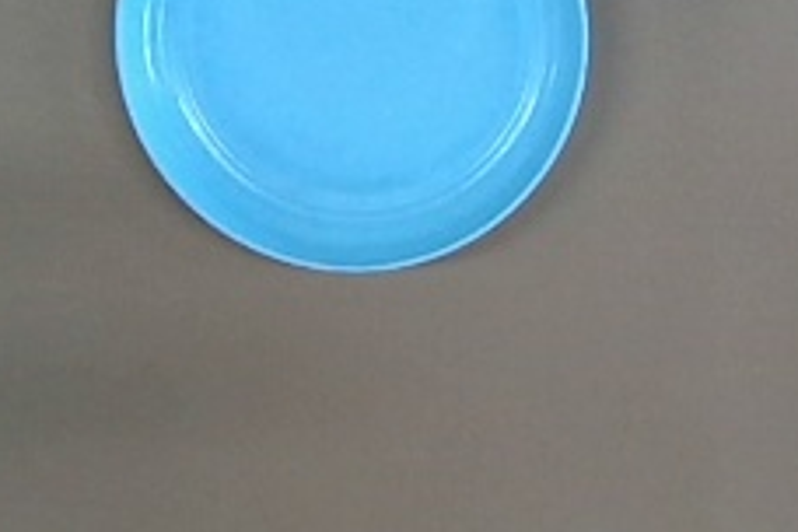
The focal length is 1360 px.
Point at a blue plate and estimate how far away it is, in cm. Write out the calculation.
Position in the image: (351, 33)
Edges: (117, 36), (589, 36)
Size in the image = 589 − 117 = 472 px
Physical size ≈ 19.9 cm
Distance from the camera = focal length × physical size ÷ size in the image = 1360 × 19.9 ÷ 472 = 57.3 cm
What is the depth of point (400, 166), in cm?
59.4
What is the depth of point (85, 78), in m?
0.595
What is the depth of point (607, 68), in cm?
59.2
